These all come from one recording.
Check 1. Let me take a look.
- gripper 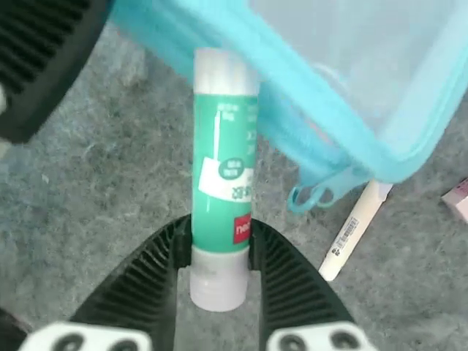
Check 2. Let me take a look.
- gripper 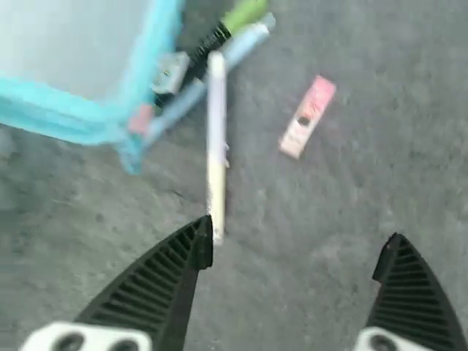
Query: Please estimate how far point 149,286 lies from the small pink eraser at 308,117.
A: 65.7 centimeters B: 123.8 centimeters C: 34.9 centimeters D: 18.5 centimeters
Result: D
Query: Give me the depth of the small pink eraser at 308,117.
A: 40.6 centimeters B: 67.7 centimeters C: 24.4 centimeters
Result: C
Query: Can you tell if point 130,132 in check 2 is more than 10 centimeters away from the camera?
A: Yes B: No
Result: A
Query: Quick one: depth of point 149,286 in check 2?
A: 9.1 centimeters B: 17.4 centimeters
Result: A
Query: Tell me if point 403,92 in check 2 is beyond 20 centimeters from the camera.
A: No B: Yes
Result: B
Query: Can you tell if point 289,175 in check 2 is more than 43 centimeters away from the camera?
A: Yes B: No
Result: B
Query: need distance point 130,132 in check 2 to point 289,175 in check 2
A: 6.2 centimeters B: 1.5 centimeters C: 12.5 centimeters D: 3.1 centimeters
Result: C
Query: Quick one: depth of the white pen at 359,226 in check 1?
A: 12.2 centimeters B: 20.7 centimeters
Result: B
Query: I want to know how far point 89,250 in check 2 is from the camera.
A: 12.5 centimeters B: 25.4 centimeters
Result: B
